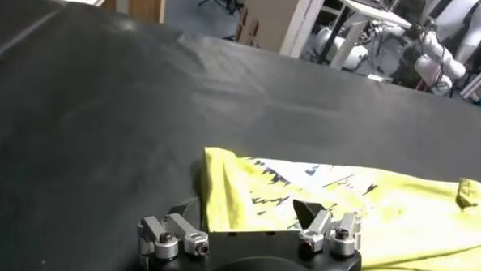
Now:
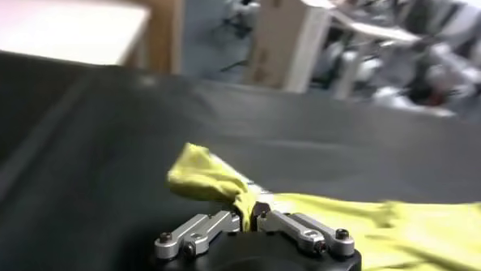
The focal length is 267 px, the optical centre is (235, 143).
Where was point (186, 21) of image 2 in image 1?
out of view
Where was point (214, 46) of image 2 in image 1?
[203, 19]
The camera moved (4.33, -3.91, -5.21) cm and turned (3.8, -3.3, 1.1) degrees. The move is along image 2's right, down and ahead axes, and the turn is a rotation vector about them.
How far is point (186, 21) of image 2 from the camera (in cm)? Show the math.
Same point in image 1: out of view, so can't triangulate
Depth ≈ 348.4 cm
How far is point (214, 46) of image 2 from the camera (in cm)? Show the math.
Same point in image 1: (203, 19)
Lens distortion: small
Without the rotation = (203, 19) rotated by (-3.8, 3.3, -1.1) degrees = (217, 41)
Parallax in y = 41 - 46 = -5 px, too small to triangulate
Depth ≈ 307.0 cm
